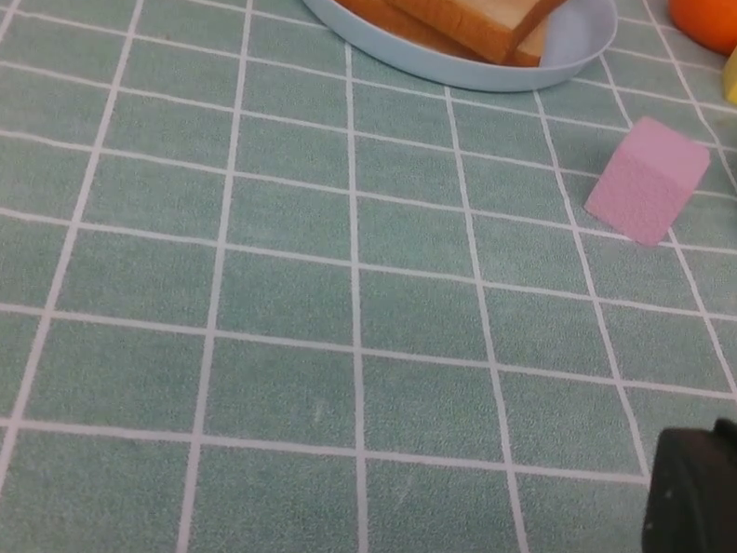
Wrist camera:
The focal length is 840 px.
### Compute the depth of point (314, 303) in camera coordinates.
0.284m

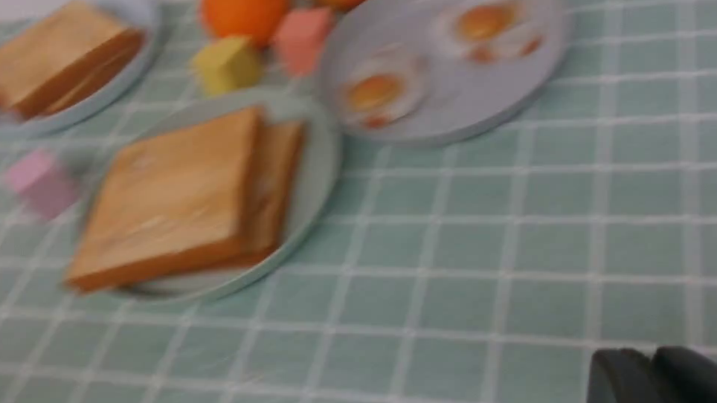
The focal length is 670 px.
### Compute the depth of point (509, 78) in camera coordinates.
0.476m

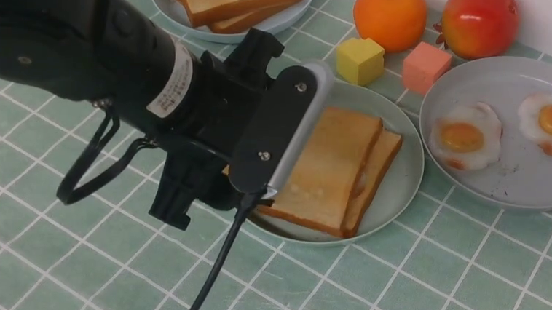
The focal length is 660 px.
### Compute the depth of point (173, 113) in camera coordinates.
0.405m

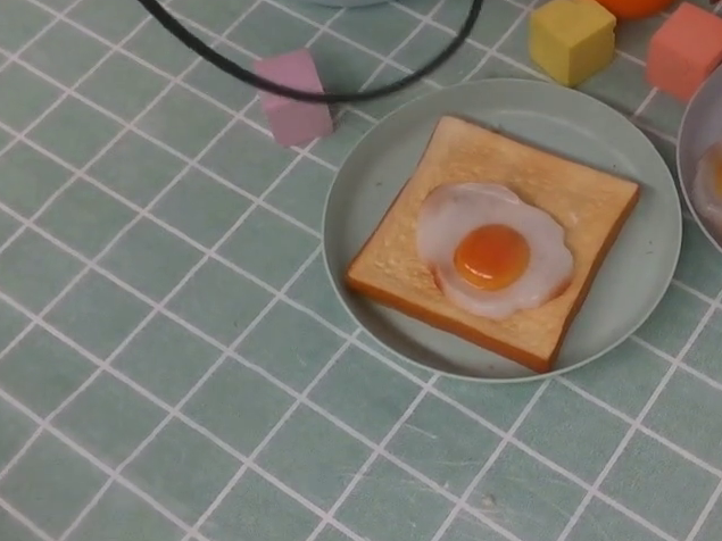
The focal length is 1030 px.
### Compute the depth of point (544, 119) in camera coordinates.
0.574m

